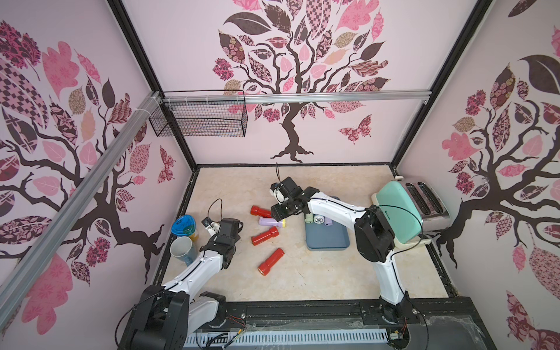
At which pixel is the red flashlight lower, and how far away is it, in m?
(263, 269), 0.822 m
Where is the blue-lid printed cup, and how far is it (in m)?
(184, 225), 0.879 m
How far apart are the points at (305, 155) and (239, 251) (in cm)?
64.1
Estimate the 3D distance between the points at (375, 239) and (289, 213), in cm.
35.5
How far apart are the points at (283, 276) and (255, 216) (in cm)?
30.0
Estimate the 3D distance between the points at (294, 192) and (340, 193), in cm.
44.9
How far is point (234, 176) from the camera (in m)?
1.190
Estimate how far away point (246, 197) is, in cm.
110.0
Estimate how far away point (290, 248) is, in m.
0.920
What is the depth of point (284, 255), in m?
0.893
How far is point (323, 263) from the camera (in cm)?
87.5
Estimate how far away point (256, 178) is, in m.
1.176
